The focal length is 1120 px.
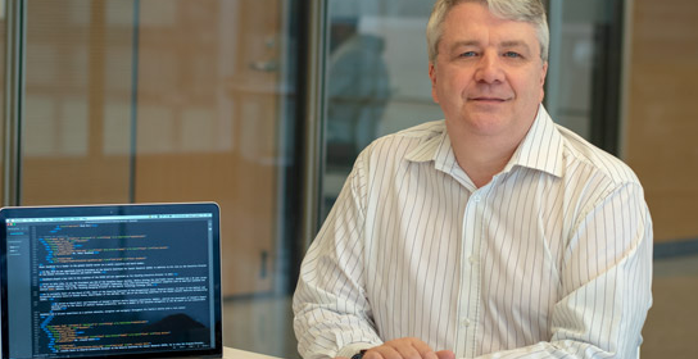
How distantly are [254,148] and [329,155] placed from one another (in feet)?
1.85

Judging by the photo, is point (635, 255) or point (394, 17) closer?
point (635, 255)

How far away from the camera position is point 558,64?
411 cm

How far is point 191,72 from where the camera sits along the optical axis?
420 cm

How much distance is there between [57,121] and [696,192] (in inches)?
97.7

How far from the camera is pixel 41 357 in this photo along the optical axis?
191cm

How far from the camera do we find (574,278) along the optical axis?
1.96 meters

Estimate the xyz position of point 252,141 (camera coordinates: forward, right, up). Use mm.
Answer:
(4296, -371, 145)

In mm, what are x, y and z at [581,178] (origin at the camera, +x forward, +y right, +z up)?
(2050, 429, 1)

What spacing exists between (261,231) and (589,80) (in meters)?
1.39

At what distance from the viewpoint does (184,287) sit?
1.97 meters

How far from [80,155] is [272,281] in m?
0.83

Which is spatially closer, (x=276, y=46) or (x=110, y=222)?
(x=110, y=222)

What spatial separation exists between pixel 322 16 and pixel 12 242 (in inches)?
81.1

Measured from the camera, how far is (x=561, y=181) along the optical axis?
2.09 meters

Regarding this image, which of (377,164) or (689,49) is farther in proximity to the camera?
(689,49)

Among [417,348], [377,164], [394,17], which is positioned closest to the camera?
[417,348]

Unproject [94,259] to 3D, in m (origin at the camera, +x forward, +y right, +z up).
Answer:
(1.93, -0.44, -0.14)

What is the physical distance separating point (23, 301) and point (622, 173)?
1.08 metres

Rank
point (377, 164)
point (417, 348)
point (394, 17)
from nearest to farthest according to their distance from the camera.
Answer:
point (417, 348)
point (377, 164)
point (394, 17)

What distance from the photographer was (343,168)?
12.6 feet

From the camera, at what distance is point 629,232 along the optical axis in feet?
6.40

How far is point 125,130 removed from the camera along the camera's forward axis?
4068 mm
